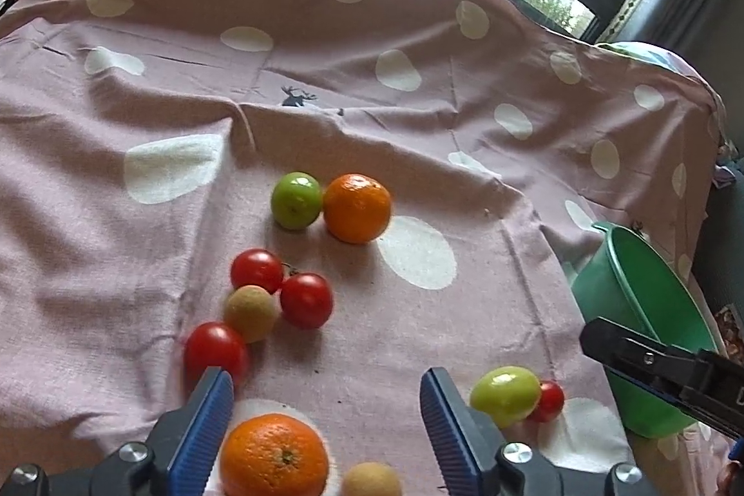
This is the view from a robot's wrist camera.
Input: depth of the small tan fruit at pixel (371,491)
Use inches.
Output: 5.8 in
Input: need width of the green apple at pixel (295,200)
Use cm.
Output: 3.3 cm
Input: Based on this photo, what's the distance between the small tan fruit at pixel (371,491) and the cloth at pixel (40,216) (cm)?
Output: 22.1 cm
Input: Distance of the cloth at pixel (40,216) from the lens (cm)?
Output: 17.7 cm
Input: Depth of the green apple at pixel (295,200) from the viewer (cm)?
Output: 23.7 cm
